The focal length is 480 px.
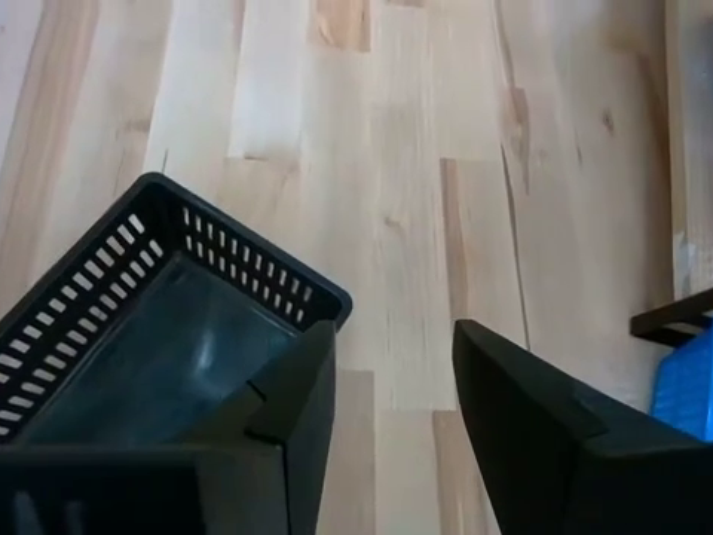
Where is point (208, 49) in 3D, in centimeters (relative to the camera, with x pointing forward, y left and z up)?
(30.6, 9.3, 13.8)

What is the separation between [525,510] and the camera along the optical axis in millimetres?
73

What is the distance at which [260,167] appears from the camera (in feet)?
0.927

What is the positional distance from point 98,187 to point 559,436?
0.268 m

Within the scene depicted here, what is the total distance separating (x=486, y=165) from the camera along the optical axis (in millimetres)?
307

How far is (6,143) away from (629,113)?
0.393 metres

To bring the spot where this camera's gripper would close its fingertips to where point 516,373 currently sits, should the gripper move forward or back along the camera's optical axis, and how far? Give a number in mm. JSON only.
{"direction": "back", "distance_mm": 32}

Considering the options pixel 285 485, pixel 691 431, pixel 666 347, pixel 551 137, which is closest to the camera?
pixel 285 485

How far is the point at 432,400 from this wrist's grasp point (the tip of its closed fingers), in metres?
0.151

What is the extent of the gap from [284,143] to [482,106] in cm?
13.5

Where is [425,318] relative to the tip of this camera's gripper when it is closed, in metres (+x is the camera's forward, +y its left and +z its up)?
(0.155, -0.026, -0.010)

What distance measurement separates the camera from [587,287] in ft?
0.937

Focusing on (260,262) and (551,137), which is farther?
(551,137)

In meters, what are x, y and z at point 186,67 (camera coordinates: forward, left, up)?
(0.299, 0.105, 0.123)

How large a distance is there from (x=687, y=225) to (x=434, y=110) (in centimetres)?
16.1

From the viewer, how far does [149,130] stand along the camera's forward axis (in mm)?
280

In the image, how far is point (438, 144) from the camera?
30.7 cm

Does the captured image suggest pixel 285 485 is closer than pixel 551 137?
Yes

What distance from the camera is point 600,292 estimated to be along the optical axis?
0.285m

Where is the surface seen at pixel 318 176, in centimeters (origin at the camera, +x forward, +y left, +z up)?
(28.6, 2.2, 5.4)

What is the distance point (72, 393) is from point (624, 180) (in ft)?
1.124

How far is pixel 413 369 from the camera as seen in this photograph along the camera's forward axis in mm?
254

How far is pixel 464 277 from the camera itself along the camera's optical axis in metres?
0.277

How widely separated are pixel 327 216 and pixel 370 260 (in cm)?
3.6

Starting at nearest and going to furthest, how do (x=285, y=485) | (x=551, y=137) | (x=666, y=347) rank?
1. (x=285, y=485)
2. (x=666, y=347)
3. (x=551, y=137)

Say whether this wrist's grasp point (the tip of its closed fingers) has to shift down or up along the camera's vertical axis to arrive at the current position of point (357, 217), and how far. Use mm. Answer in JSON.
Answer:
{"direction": "up", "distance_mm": 47}

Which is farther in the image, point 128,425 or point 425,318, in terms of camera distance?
point 425,318
